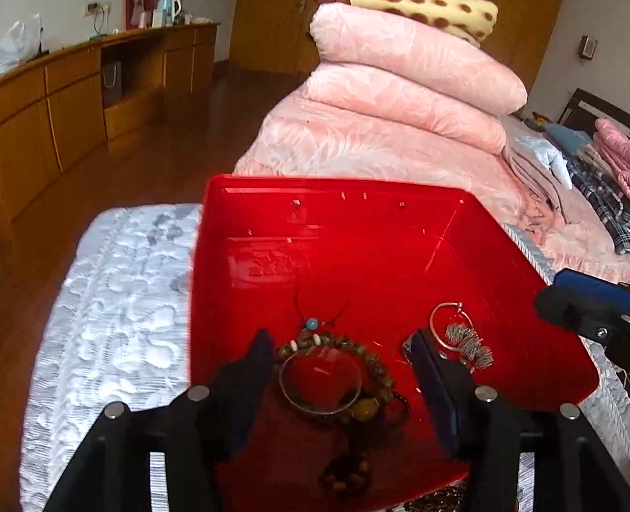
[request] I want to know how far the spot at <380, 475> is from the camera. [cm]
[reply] 14 cm
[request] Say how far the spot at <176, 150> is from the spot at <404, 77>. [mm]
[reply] 1188 mm
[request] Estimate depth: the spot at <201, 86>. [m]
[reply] 2.17 m
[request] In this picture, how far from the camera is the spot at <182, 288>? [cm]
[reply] 22 cm
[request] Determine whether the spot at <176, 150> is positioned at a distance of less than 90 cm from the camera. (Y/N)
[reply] N
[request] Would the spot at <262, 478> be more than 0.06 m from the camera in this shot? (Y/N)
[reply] Y
